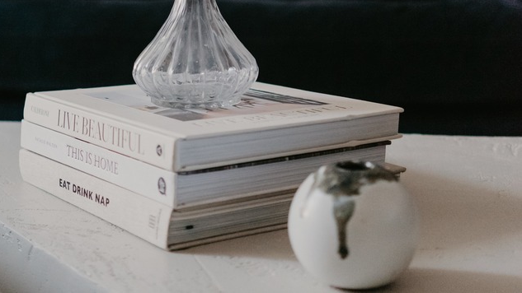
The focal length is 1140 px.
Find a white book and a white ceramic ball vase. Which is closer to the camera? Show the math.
White book: pixel (212, 128), depth ≈ 100.8 cm
White ceramic ball vase: pixel (354, 225), depth ≈ 88.6 cm
Compare the depths: 88.6 < 100.8
Closer to the camera: white ceramic ball vase
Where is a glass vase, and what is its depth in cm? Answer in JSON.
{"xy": [195, 46], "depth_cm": 116.4}
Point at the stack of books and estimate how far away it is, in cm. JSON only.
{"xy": [191, 155], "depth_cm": 98.7}
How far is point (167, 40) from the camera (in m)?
1.175
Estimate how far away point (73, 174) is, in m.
1.122
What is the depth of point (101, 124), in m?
1.081
